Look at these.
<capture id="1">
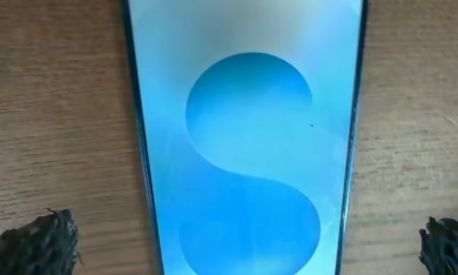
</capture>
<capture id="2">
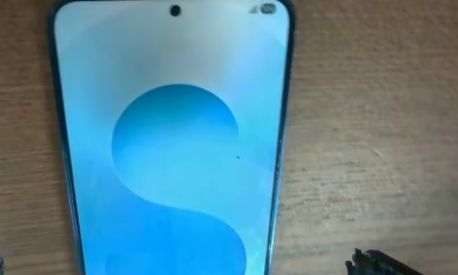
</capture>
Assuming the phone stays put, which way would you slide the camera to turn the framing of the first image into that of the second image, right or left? right
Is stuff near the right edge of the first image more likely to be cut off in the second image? no
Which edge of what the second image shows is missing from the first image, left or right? right
